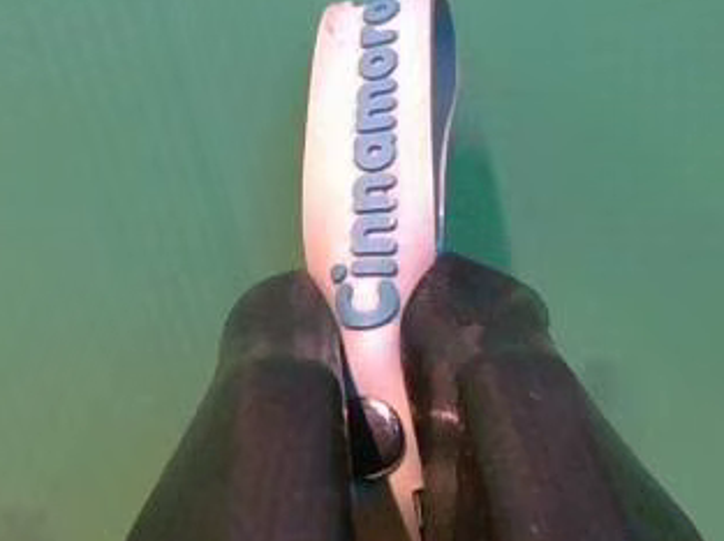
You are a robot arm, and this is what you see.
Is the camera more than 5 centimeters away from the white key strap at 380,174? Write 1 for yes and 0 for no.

1

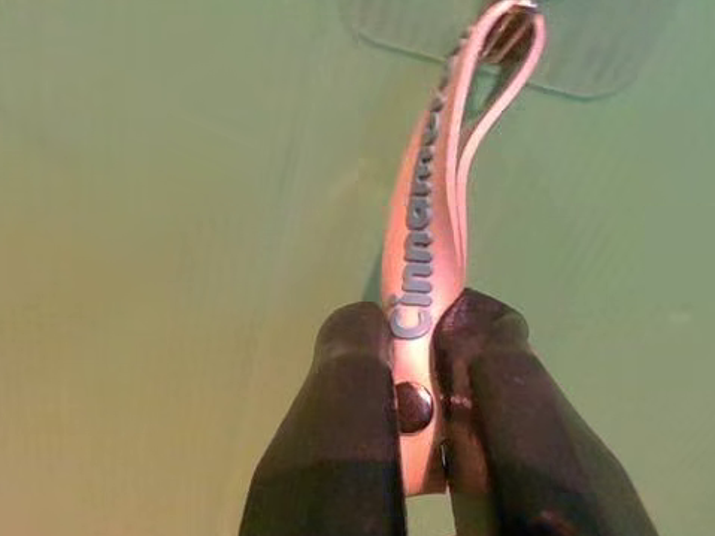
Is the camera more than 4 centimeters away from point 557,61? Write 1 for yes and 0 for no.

1

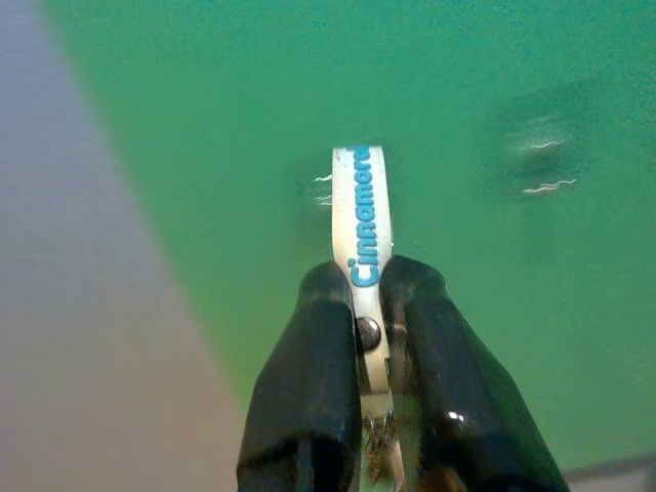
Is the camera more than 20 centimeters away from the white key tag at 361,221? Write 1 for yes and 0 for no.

0

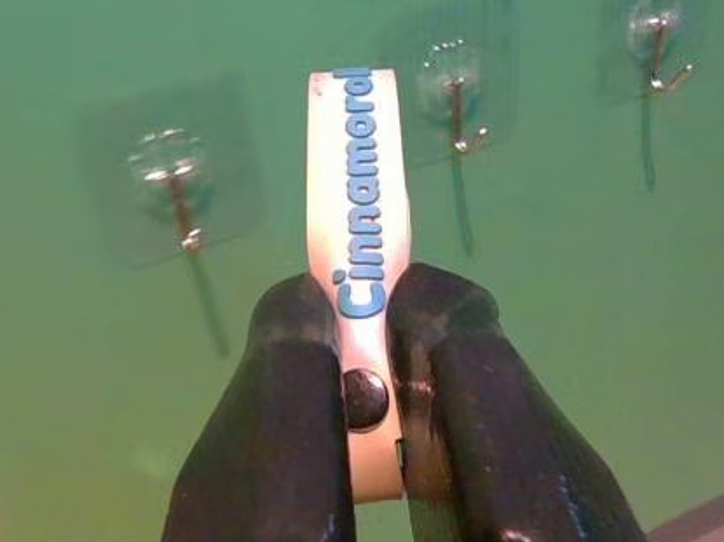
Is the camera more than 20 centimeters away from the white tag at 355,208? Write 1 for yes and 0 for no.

0

